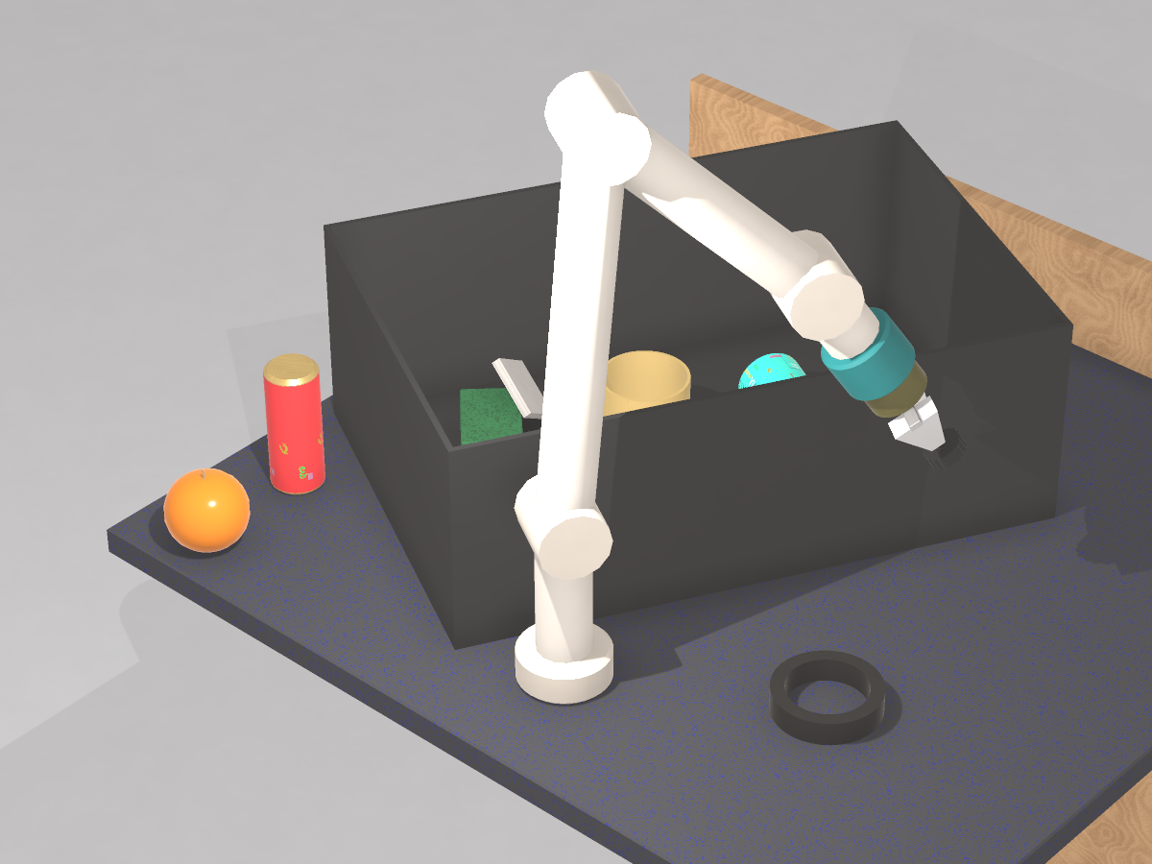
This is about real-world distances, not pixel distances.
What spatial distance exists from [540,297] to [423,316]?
122 mm

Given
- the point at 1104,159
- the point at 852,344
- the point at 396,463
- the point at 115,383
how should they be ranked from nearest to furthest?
1. the point at 852,344
2. the point at 396,463
3. the point at 115,383
4. the point at 1104,159

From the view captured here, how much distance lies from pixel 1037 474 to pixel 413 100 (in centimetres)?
235.8

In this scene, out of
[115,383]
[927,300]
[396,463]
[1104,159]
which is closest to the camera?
[396,463]

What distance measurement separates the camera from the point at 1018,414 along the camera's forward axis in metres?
3.110

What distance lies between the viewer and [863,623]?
3.067 m

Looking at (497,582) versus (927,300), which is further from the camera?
(927,300)

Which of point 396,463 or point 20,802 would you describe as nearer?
point 396,463

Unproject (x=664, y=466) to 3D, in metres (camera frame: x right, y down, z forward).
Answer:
(0.079, 0.031, 3.002)

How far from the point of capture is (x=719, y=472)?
3027 mm

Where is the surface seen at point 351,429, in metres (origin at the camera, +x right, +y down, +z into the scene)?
(-0.219, -0.002, 3.281)

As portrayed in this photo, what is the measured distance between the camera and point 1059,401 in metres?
3.118

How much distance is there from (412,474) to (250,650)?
1.186m

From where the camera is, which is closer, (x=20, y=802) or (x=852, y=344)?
(x=852, y=344)

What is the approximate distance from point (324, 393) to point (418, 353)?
134.4cm

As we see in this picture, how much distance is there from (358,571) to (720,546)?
342 mm

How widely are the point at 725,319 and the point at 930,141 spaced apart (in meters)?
1.861

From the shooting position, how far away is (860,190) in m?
3.408

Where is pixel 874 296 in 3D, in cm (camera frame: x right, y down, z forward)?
(31.0, -14.1, 348.9)

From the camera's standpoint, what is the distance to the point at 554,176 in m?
5.145

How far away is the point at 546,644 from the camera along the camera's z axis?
2.961m

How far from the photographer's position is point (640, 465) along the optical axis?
299.2 cm

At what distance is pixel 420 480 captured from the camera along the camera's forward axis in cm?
303.5
